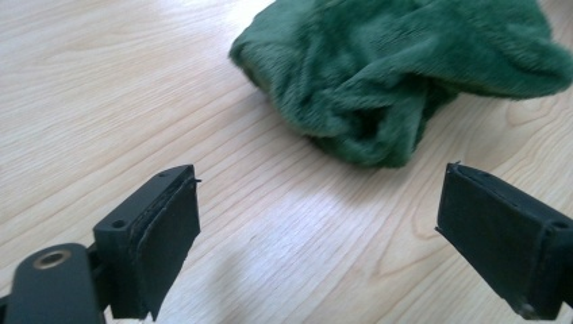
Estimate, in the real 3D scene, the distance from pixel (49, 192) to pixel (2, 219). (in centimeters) My estimate is 2 centimeters.
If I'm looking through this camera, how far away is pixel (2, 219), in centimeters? Its depth is about 14 centimeters.
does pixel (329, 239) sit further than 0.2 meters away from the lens No.
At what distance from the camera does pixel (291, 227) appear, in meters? 0.14 meters.
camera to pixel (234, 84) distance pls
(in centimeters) I'd estimate 19 centimeters.
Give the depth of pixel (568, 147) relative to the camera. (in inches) 7 inches from the camera.
